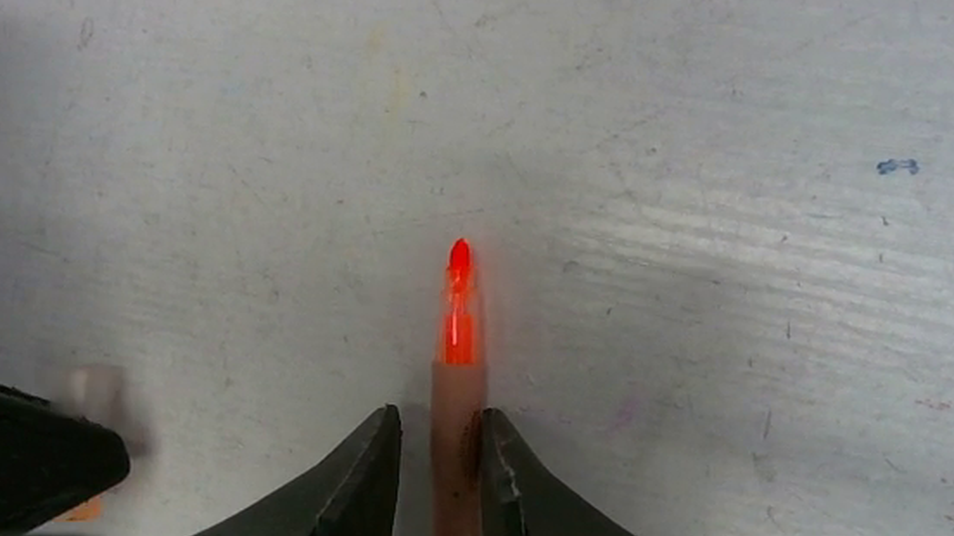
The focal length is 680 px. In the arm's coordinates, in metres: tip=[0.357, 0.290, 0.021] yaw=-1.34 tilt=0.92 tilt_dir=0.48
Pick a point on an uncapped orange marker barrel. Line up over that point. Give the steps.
Uncapped orange marker barrel: pixel (457, 448)
Spot straight below the gripper: (438, 427)
Offset right in the image: about 0.005 m
Offset up in the image: about -0.004 m
Image right, in the arm's axes = (cos(yaw), sin(yaw)) = (cos(-1.34), sin(-1.34)) = (0.229, -0.973)
Image up, in the arm's axes = (-sin(yaw), cos(yaw)) = (0.973, 0.229)
Move = offset right * image right + offset up * image up = 0.005 * (0.229, -0.973) + (-0.004) * (0.973, 0.229) = (-0.003, -0.006) m
New position = tip + move = (0.357, 0.290) + (-0.003, -0.006) = (0.354, 0.284) m
Length of the move = sqrt((-0.003)^2 + (-0.006)^2) = 0.007 m
Already lined up (within 0.02 m)? 0.007 < 0.02, so yes
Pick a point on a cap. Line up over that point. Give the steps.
Cap: pixel (92, 393)
Spot straight below the gripper: (438, 427)
Offset right in the image: about -0.101 m
Offset up in the image: about 0.004 m
Image right, in the arm's axes = (cos(yaw), sin(yaw)) = (cos(-1.34), sin(-1.34)) = (0.229, -0.973)
Image up, in the arm's axes = (-sin(yaw), cos(yaw)) = (0.973, 0.229)
Move = offset right * image right + offset up * image up = -0.101 * (0.229, -0.973) + 0.004 * (0.973, 0.229) = (-0.019, 0.099) m
New position = tip + move = (0.357, 0.290) + (-0.019, 0.099) = (0.338, 0.389) m
Length of the move = sqrt((-0.019)^2 + 0.099^2) = 0.101 m
Already lined up (within 0.02 m)? 0.101 >= 0.02, so no
